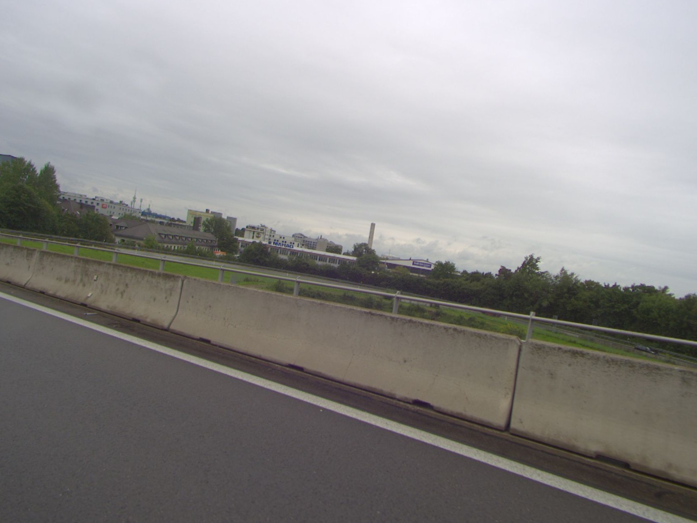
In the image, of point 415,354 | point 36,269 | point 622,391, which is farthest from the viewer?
point 36,269

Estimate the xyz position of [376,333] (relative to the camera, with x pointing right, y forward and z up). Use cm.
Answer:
(38, 585, -94)

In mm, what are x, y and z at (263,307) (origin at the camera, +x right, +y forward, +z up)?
(-1367, 6940, -721)

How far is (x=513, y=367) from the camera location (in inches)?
193

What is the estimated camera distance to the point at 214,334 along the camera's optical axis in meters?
7.29

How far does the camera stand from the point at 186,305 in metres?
7.91

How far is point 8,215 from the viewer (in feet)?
250

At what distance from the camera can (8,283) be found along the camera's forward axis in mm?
11733

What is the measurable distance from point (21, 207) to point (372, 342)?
305 ft

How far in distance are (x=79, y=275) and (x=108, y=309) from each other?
1.80 m

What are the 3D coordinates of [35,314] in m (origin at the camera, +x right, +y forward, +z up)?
(-5.97, 8.21, -0.96)

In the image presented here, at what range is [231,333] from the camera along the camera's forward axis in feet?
23.5

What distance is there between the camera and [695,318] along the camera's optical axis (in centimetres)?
7588

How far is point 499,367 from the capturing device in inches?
196

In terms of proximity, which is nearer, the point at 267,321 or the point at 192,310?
the point at 267,321

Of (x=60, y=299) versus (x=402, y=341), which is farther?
(x=60, y=299)

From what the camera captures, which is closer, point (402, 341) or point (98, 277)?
point (402, 341)

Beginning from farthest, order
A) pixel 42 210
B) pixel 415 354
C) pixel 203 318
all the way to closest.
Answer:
pixel 42 210 > pixel 203 318 > pixel 415 354

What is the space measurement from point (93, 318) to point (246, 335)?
4114 mm

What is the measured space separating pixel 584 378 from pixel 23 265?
13392 mm

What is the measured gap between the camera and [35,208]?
79.2 metres

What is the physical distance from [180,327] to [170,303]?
67 cm

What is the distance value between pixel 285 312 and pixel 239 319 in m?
0.98
